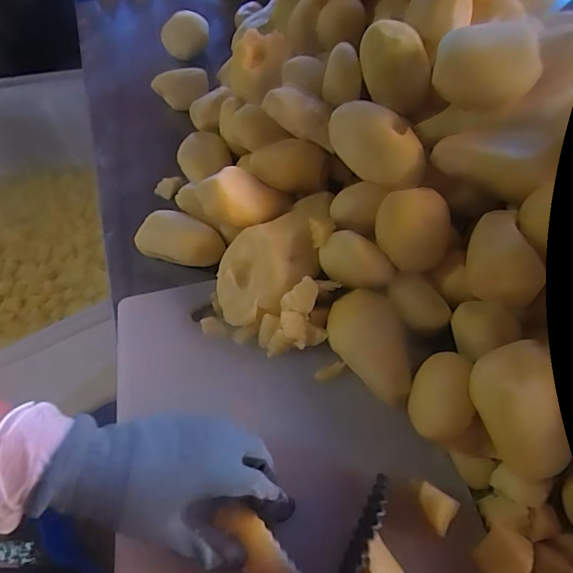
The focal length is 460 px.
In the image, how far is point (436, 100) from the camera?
43.1 centimetres

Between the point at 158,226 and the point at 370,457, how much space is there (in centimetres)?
29.3

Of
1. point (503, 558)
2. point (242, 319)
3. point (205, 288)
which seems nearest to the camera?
point (503, 558)

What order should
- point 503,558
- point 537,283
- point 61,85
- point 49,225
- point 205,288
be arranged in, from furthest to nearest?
point 49,225 > point 61,85 > point 205,288 > point 537,283 > point 503,558

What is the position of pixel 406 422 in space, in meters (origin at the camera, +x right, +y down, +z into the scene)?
(0.092, 0.104, 0.350)

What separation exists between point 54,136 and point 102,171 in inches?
25.61

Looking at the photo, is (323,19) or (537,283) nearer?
(537,283)

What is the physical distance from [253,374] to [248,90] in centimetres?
31.8

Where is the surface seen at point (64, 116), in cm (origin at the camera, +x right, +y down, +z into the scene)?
(-51.1, -39.1, 104.9)

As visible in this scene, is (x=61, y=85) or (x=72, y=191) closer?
(x=61, y=85)

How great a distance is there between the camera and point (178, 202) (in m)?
0.48

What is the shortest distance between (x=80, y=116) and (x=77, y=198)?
0.20 m

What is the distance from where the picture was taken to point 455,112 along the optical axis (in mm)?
393

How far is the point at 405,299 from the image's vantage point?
0.37 metres

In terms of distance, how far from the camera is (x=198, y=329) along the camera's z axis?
0.42 metres

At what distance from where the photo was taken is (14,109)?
41.16 inches

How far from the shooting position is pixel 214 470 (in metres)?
0.28

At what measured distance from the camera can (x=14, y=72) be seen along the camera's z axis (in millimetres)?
978

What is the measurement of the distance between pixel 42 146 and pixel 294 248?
0.97m

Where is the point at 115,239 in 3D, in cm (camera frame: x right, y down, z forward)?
(-18.8, -5.2, 50.2)

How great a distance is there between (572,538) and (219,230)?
366 millimetres

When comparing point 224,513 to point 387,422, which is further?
point 387,422

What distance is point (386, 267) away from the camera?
37.3 centimetres
